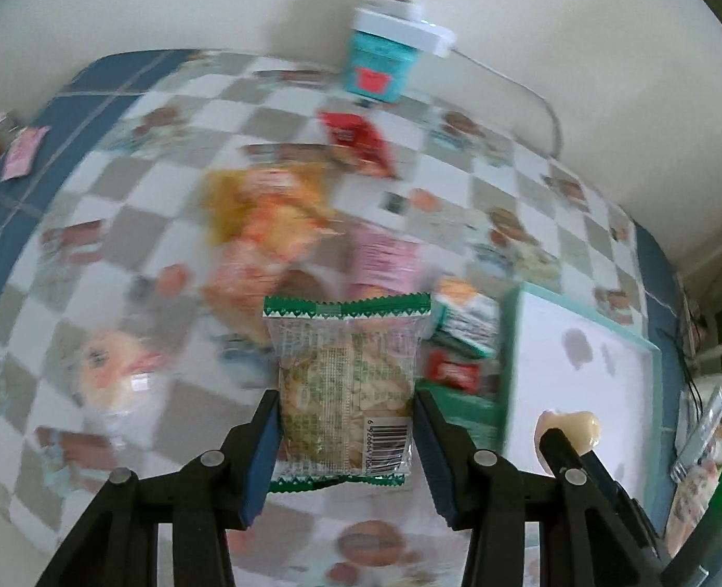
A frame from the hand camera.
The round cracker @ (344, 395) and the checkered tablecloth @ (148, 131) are 15 in apart.
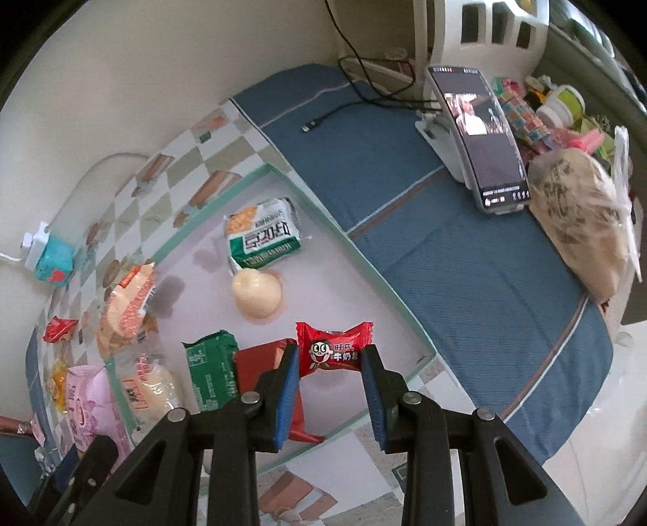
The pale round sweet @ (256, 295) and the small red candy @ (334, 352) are 3 in apart.
